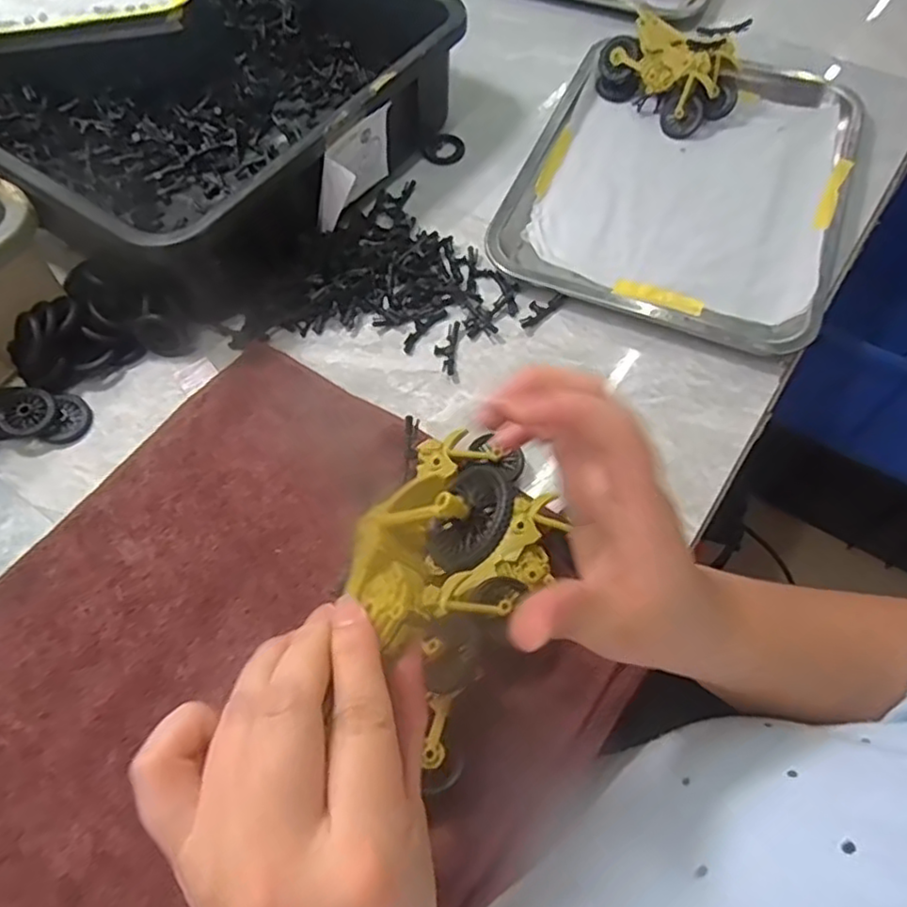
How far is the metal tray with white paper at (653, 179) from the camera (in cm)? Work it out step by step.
Opposite edges: (513, 181), (833, 281)
Actual size ≈ 29.3 cm
Size in the image = sqrt((833 - 513)^2 + (281 - 181)^2) = 335 px
Focal length ≈ 670 px
Distance from the camera = focal length * actual size / size in the image = 670 * 29.3 / 335 = 58.6 cm
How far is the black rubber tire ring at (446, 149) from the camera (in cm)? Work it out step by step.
Opposite edges: (422, 150), (465, 150)
Actual size ≈ 4.0 cm
Size in the image = 465 - 422 = 43 px
Distance from the camera = focal length * actual size / size in the image = 670 * 4.0 / 43 = 62.3 cm
